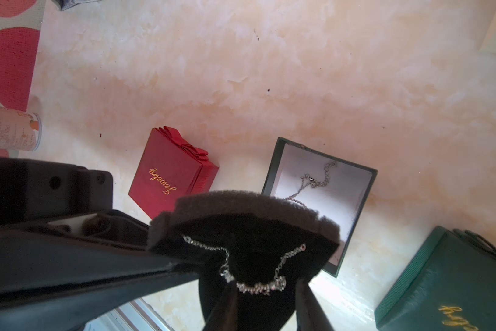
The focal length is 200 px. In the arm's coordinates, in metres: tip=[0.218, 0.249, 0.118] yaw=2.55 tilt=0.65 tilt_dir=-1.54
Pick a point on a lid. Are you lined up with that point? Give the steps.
Lid: at (464, 294)
Where the gripper would land if lowered straight down: (265, 293)
Gap right in the picture ≈ 0.103 m
Gap up in the picture ≈ -0.017 m
Picture right, in the arm's axes = (cos(yaw), sin(yaw)) = (cos(2.55), sin(2.55)) = (-0.830, 0.558)
Picture up, in the arm's axes = (-sin(yaw), cos(yaw)) = (-0.558, -0.830)
Move = gap right × picture right + gap up × picture up = 0.103 × (-0.830, 0.558) + (-0.017) × (-0.558, -0.830) = (-0.076, 0.072) m
Goal = tip + move = (0.218, 0.249) + (-0.076, 0.072) = (0.142, 0.321) m
Length of the move = √((-0.076)² + 0.072²) = 0.105 m
Lined up (within 0.02 m)? 0.105 ≥ 0.02, so no
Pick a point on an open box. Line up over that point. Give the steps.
Open box: at (362, 202)
Where the gripper would land if lowered straight down: (265, 293)
Gap right in the picture ≈ 0.044 m
Gap up in the picture ≈ 0.035 m
Picture right, in the arm's axes = (cos(yaw), sin(yaw)) = (cos(2.55), sin(2.55)) = (-0.830, 0.558)
Picture up, in the arm's axes = (-sin(yaw), cos(yaw)) = (-0.558, -0.830)
Move = gap right × picture right + gap up × picture up = 0.044 × (-0.830, 0.558) + 0.035 × (-0.558, -0.830) = (-0.056, -0.004) m
Goal = tip + move = (0.218, 0.249) + (-0.056, -0.004) = (0.162, 0.245) m
Length of the move = √((-0.056)² + (-0.004)²) = 0.056 m
Lined up already (within 0.02 m)? 0.056 ≥ 0.02, so no
